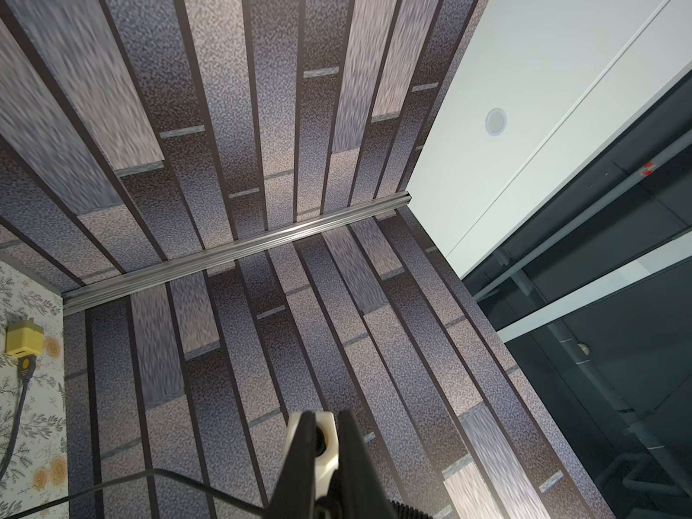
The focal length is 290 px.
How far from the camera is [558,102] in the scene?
150.8 cm

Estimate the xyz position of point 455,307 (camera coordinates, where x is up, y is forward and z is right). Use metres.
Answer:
(-0.121, 0.816, 0.293)

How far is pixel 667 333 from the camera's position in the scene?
2040mm

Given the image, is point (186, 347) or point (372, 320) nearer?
point (186, 347)

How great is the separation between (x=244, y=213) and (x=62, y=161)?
343 mm

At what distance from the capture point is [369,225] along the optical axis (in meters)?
0.908

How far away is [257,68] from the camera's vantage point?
1.497 ft

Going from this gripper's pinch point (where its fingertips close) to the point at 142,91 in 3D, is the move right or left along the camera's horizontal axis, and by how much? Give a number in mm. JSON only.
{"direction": "left", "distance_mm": 289}

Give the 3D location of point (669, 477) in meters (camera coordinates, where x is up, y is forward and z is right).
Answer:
(-1.246, 1.944, 1.960)

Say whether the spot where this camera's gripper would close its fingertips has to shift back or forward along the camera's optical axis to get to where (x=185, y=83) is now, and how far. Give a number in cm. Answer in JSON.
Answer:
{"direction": "forward", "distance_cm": 32.7}

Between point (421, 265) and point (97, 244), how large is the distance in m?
0.791

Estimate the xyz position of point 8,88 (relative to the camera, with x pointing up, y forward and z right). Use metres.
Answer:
(0.197, 0.325, -0.416)

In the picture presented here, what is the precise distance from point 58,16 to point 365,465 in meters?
0.506

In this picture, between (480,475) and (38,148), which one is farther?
(480,475)

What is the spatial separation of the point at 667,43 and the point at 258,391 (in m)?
1.802

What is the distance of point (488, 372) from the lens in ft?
2.443

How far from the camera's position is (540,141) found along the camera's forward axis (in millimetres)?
1622

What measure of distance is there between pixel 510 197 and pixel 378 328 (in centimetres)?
154.2

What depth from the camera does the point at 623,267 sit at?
1425 millimetres

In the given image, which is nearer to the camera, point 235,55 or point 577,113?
point 235,55

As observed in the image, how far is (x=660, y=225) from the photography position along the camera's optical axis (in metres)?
1.946

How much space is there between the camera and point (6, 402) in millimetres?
374

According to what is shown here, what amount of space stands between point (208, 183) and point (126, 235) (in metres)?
0.204

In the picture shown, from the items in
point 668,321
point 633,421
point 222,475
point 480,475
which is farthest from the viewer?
point 668,321

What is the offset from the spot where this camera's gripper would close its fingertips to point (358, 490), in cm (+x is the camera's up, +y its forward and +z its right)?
(0.4, -3.3, 1.0)

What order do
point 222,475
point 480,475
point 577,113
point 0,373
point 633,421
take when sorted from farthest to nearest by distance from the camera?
point 633,421 → point 577,113 → point 480,475 → point 222,475 → point 0,373

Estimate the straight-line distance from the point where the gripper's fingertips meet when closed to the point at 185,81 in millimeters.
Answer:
501
